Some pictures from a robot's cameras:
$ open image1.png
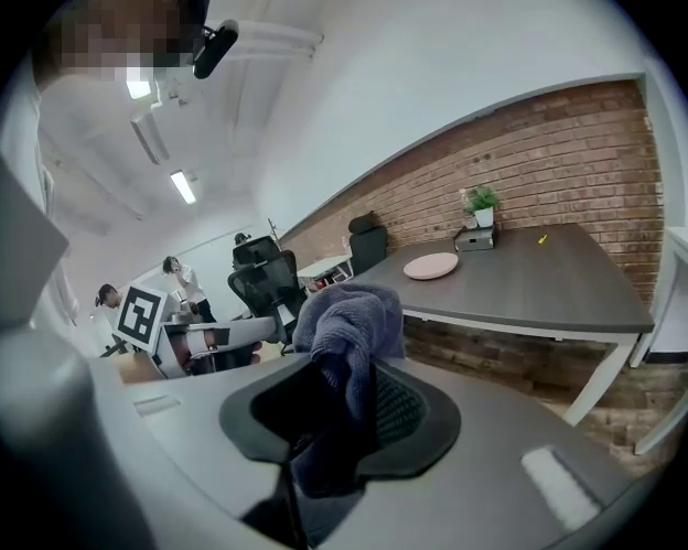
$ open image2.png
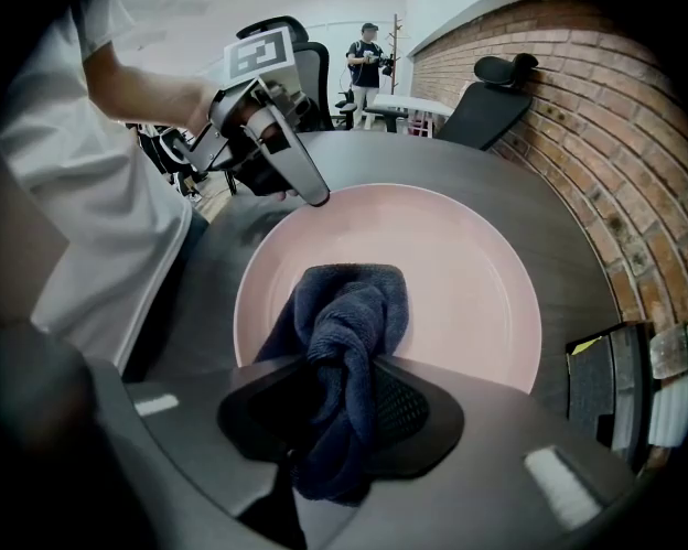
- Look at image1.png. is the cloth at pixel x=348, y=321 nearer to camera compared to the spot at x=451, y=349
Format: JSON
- {"value": true}
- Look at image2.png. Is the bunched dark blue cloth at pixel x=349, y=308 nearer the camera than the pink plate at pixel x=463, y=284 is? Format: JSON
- {"value": true}
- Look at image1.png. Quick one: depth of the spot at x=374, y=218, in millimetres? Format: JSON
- {"value_mm": 1494}
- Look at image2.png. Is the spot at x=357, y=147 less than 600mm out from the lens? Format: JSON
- {"value": true}
